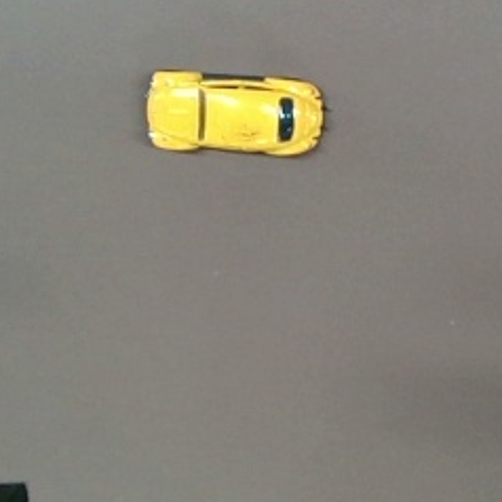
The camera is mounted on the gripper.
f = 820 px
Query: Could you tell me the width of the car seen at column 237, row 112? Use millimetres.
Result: about 44 millimetres
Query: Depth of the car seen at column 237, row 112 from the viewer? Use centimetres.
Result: about 47.6 centimetres
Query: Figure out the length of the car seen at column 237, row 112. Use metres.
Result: about 0.107 metres
